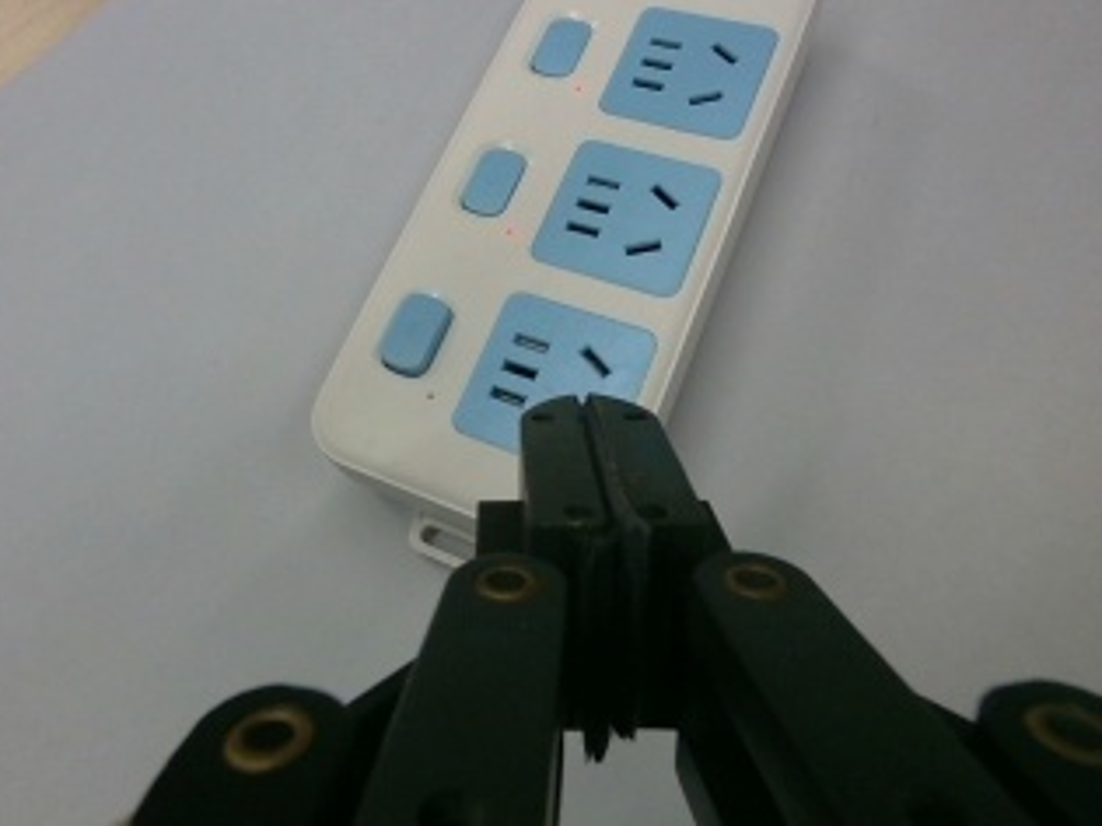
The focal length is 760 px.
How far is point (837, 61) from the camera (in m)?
0.212
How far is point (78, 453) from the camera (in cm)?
20.7
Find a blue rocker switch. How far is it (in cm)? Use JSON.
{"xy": [414, 330], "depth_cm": 16.6}
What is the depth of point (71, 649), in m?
0.187
